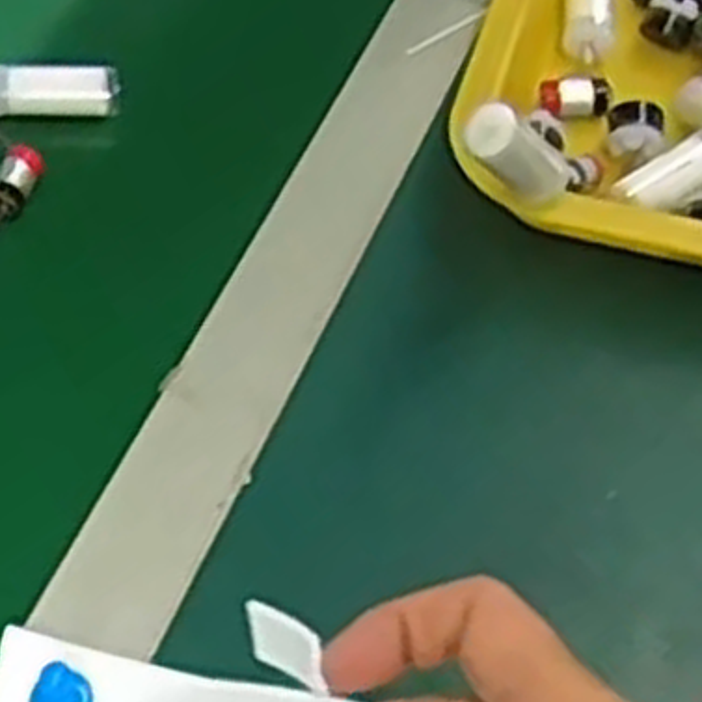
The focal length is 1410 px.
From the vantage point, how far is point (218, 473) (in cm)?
47.6

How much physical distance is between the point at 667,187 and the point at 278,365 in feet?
0.556

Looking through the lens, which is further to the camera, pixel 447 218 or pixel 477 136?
pixel 447 218

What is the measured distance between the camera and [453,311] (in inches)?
20.07

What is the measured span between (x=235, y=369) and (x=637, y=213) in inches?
6.03

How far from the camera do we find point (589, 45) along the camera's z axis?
1.933 ft

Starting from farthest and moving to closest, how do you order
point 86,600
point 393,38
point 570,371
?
point 393,38
point 570,371
point 86,600

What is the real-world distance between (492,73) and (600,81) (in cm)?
5.0

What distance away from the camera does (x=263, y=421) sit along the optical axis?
490 millimetres

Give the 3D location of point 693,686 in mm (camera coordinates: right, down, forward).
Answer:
(103, 101, 444)

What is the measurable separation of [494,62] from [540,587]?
0.210 metres

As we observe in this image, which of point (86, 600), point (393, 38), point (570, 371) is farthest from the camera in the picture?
point (393, 38)

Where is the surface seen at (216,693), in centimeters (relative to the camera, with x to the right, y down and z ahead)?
(-4.0, 10.0, 42.1)

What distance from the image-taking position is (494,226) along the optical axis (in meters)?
0.524

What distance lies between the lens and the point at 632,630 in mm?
452

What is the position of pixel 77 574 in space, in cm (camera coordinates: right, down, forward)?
(-8.7, 7.1, 44.7)

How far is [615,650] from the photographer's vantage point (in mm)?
452

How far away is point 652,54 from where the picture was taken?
0.588m

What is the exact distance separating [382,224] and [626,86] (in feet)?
0.410

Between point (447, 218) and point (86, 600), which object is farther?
point (447, 218)

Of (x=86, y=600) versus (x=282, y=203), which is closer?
(x=86, y=600)

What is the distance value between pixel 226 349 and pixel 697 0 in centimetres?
25.2

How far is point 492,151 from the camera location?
46.5 centimetres
